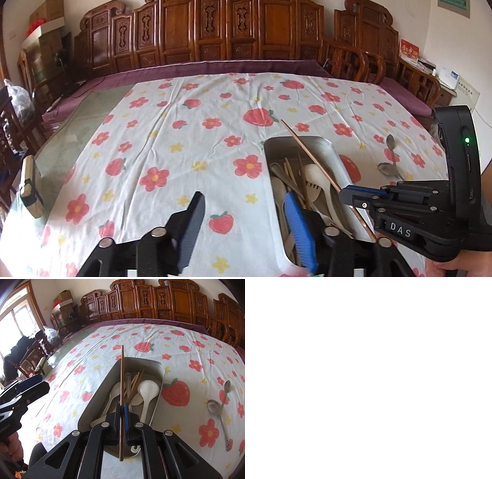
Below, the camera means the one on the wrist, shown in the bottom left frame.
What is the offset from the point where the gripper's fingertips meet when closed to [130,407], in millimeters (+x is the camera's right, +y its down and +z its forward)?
(19, 18, 73)

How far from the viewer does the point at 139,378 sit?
0.251 meters

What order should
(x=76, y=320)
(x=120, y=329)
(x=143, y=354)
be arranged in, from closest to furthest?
1. (x=143, y=354)
2. (x=120, y=329)
3. (x=76, y=320)

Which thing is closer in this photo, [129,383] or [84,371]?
[129,383]

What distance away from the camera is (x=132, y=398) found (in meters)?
0.220

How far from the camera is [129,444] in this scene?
6.7 cm

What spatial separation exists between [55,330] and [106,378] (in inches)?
73.18

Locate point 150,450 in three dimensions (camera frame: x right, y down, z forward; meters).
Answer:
(0.020, 0.046, 0.050)

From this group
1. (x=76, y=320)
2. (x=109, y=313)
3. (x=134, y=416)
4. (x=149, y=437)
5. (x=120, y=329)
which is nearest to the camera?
(x=149, y=437)

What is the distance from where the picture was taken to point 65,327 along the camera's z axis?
1.253m

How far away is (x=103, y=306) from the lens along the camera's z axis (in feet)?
3.657

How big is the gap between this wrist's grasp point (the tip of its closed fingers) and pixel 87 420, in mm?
94

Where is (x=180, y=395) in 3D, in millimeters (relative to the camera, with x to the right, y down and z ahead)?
(143, 31, 195)

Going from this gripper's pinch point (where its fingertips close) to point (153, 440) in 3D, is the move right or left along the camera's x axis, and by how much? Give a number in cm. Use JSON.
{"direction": "right", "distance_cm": 2.3}

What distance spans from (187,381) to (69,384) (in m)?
0.386

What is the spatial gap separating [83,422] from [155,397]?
0.165 m

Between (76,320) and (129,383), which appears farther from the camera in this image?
(76,320)

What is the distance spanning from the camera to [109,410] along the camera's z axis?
0.209 metres

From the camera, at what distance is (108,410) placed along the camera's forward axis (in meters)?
0.209

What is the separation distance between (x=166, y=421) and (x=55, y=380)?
44.5 centimetres

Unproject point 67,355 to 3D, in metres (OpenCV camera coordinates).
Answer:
(-0.331, -0.164, 0.487)

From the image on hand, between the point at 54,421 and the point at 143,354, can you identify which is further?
the point at 143,354

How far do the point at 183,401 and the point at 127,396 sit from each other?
137mm

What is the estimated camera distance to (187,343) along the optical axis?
1.032ft

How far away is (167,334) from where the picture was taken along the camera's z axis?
392mm

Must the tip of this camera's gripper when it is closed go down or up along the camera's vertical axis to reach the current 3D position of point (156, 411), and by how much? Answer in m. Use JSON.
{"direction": "down", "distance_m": 0.026}

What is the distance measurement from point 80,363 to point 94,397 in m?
0.261
